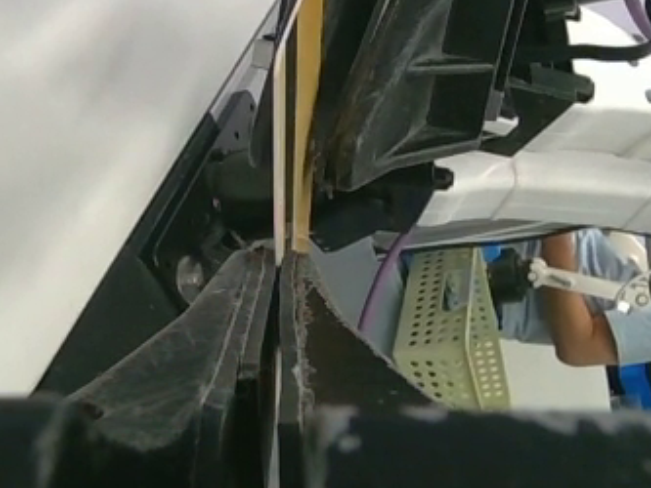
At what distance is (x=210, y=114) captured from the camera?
0.522 metres

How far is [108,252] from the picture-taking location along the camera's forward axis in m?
0.400

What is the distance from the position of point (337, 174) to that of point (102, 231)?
0.256 m

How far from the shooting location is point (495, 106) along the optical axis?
0.735 feet

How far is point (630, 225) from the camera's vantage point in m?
0.466

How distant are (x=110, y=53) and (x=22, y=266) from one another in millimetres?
142

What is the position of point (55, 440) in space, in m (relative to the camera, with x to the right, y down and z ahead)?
(-0.012, 0.009, 0.034)

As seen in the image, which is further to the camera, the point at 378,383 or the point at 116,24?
the point at 116,24

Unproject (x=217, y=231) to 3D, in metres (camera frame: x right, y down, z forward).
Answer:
(-0.069, -0.009, 0.493)

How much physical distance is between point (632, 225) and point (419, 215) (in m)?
0.132

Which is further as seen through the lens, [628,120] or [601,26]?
[628,120]

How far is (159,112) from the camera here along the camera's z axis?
18.20 inches

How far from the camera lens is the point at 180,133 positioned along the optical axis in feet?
1.585

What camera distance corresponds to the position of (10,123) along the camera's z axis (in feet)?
1.115

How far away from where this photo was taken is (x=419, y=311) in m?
0.862

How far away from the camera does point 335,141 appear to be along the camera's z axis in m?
0.168

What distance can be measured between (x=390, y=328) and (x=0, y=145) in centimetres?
56.3

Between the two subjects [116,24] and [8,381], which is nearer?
[8,381]

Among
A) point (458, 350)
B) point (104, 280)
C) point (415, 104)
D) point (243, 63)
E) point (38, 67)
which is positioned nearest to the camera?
point (415, 104)

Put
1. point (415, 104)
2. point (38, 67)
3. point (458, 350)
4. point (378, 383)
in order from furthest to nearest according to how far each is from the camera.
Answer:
point (458, 350) > point (38, 67) > point (415, 104) > point (378, 383)

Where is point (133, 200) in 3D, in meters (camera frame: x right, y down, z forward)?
(-0.108, -0.025, 0.428)

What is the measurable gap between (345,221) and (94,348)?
0.527 feet

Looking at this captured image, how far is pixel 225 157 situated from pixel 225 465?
446 mm
